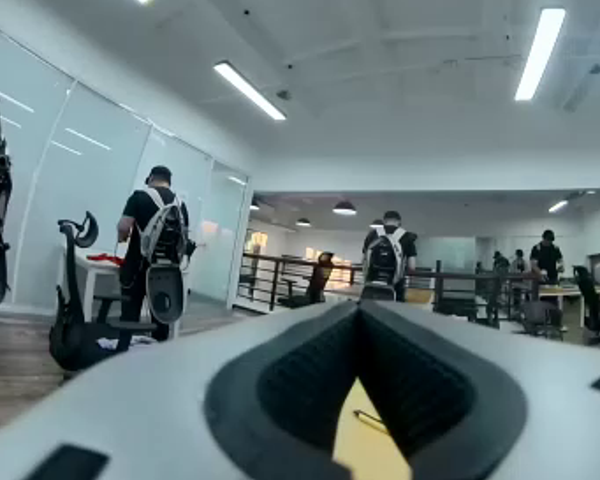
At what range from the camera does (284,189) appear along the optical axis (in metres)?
4.475

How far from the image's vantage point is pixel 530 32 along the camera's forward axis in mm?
1652

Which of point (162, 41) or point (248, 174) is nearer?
point (162, 41)

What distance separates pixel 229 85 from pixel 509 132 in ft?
14.147

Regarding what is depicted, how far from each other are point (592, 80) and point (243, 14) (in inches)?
186.14

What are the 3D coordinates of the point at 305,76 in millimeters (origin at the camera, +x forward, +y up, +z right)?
(3483, 2416, 5)

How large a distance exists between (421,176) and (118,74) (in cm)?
410.9

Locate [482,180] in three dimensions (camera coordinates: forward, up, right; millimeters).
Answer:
(2963, 715, 2438)

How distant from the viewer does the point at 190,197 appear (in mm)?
3726

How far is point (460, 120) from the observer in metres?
3.157

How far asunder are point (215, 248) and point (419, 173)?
338.8 centimetres

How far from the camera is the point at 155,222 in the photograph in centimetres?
195.6

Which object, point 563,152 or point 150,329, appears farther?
point 563,152

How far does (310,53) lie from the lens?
2.981m

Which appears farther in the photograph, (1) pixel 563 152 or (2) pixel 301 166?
(2) pixel 301 166

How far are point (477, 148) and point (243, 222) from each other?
3925 millimetres

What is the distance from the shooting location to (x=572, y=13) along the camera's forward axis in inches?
46.36

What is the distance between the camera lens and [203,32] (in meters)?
2.688

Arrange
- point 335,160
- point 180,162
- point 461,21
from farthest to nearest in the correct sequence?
point 335,160 > point 180,162 > point 461,21

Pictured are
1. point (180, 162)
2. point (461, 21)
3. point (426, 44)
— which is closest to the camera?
point (461, 21)

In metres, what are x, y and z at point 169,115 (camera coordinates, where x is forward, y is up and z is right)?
(3.201, 1.563, -1.797)

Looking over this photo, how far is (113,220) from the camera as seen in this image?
2860mm

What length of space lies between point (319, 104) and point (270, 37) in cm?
158.2
